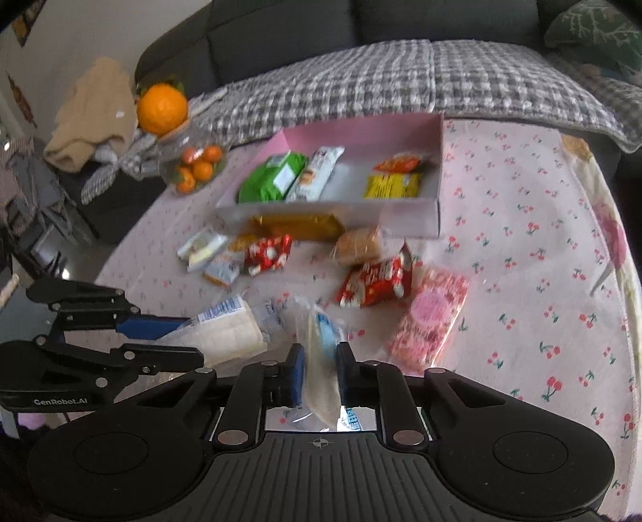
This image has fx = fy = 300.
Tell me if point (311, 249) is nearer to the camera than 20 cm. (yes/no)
no
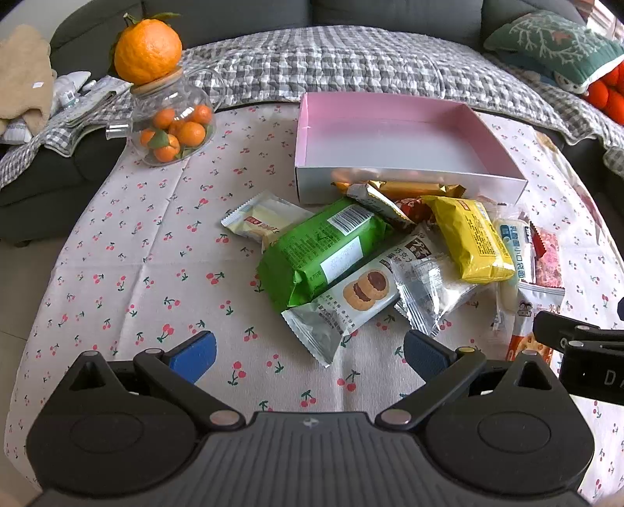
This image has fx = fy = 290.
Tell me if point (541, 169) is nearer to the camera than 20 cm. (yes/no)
no
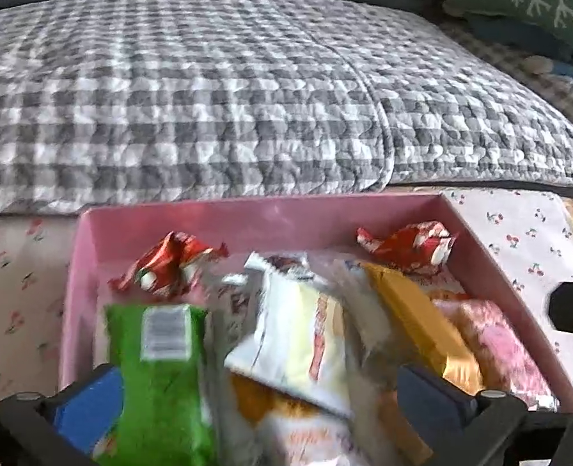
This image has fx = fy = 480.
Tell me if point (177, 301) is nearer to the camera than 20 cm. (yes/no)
no
